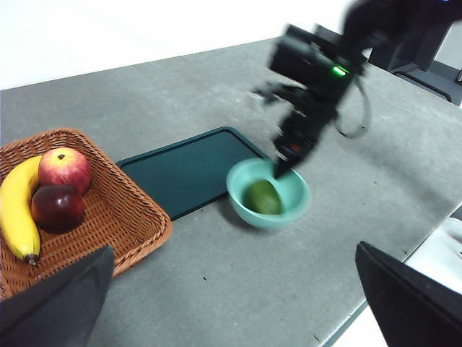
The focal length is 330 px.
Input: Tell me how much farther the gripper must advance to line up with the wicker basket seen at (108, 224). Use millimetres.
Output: Looks like 314 mm.
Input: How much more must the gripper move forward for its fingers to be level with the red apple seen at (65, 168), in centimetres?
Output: Estimated 32.7 cm.
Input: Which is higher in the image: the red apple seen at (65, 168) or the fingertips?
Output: In the image, the red apple seen at (65, 168) appears higher than the fingertips.
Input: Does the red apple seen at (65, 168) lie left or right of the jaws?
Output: Left, as far as I can tell.
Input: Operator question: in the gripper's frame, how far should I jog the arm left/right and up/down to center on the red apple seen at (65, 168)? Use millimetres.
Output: In gripper coordinates, pointing the fingers straight at the red apple seen at (65, 168) calls for a shift of 239 mm left and 83 mm down.
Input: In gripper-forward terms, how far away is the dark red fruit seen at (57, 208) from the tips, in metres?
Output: Around 0.277 m to go.
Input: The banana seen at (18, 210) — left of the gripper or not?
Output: Yep.
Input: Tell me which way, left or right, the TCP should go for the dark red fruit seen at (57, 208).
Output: My answer: left.
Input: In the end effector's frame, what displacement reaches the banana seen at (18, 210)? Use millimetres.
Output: In the end effector's own frame, reaching the banana seen at (18, 210) takes a move of 283 mm left, 122 mm down and 277 mm forward.
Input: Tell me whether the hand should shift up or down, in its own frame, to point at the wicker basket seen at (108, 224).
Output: In the gripper frame, pointing straight at the wicker basket seen at (108, 224) requires the gripper to move down.
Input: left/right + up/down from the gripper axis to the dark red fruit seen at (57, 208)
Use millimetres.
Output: It's 232 mm left and 120 mm down in the gripper's frame.
